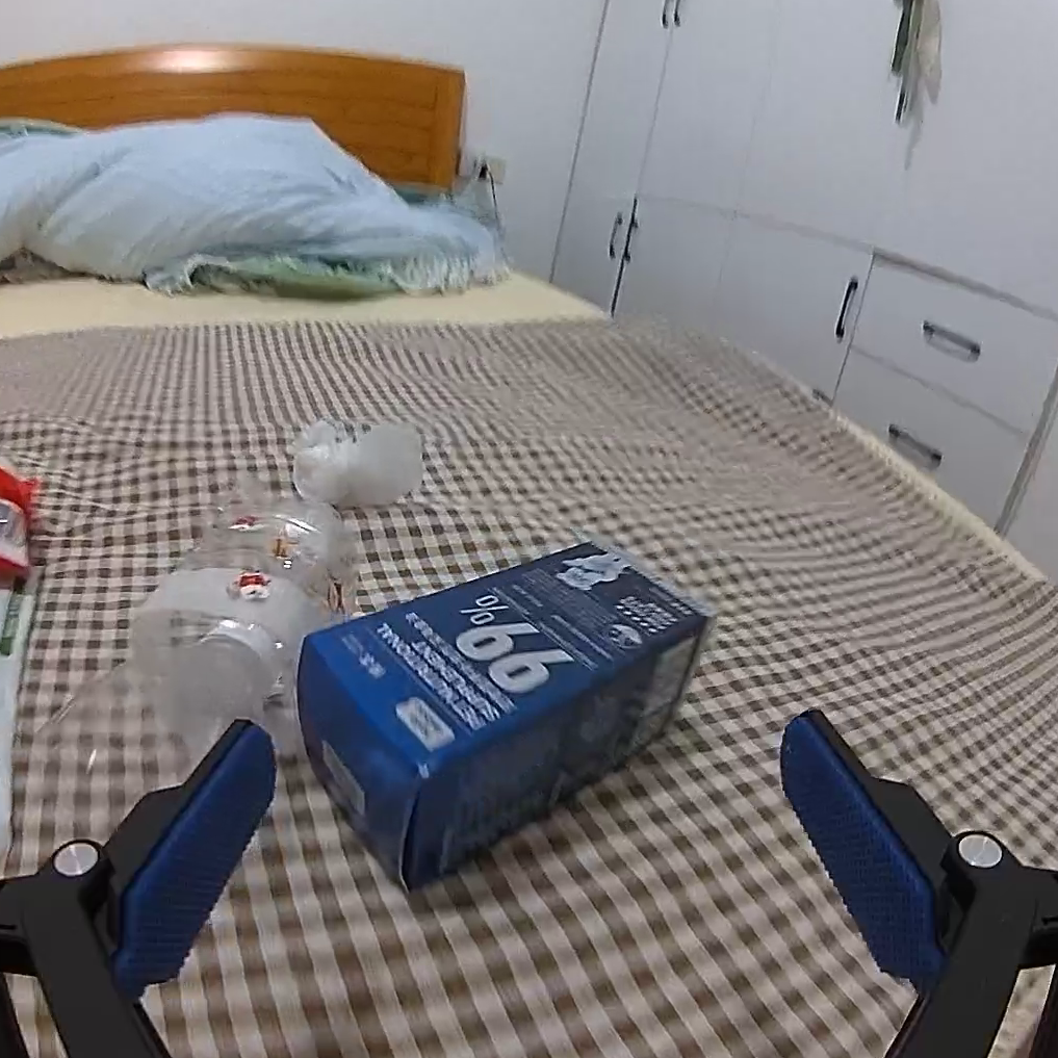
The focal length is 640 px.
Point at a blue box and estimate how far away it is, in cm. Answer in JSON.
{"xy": [456, 712], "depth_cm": 16.4}
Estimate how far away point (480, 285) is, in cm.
113.6
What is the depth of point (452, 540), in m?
0.348
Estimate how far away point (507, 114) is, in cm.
177.8
